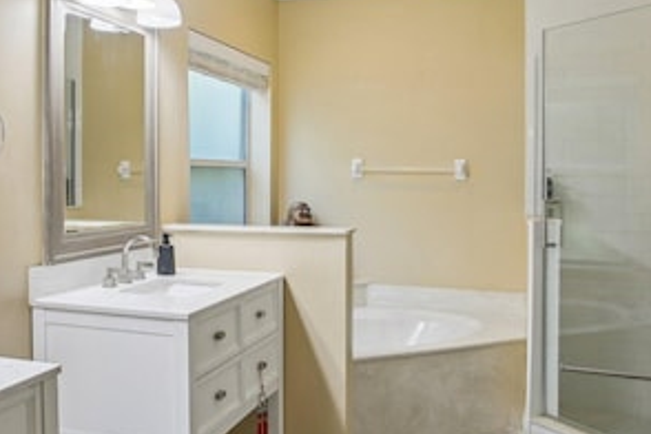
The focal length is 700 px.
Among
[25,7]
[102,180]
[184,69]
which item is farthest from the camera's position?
[184,69]

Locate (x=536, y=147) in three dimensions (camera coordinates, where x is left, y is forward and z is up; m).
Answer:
(-1.08, 3.79, 0.37)

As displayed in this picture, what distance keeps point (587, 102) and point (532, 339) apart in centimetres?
120

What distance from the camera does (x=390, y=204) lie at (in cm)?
447

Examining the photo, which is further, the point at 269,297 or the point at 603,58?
the point at 603,58

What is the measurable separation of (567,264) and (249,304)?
1.84 meters

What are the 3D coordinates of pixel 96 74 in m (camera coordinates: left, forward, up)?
(0.86, 2.50, 0.54)

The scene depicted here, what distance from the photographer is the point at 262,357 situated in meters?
2.65

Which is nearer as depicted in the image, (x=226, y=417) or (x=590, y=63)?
(x=226, y=417)

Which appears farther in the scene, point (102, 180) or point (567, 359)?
point (567, 359)

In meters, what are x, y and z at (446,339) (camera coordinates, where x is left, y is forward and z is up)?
(-0.64, 3.97, -0.66)

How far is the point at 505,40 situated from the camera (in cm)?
424

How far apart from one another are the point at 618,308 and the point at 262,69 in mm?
2335

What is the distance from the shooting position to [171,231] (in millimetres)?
2936

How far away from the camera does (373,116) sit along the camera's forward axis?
448 centimetres

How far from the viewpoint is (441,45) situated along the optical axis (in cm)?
433

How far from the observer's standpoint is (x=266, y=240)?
9.34 ft

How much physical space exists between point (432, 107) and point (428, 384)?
1749mm

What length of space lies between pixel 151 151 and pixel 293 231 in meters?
0.70

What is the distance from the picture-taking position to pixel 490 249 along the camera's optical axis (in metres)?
4.32

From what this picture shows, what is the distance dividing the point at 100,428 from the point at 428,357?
1.77 m

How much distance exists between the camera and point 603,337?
3.57m

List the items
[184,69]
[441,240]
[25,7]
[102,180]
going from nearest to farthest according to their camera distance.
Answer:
[25,7] → [102,180] → [184,69] → [441,240]
